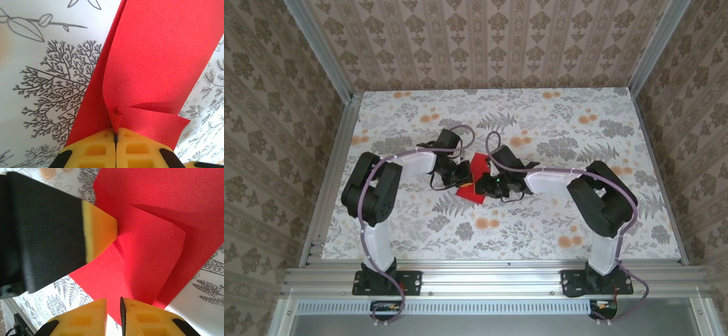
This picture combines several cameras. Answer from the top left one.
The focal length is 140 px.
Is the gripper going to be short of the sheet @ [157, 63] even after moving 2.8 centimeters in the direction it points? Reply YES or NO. NO
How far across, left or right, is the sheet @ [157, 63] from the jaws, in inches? right: 1.1 inches
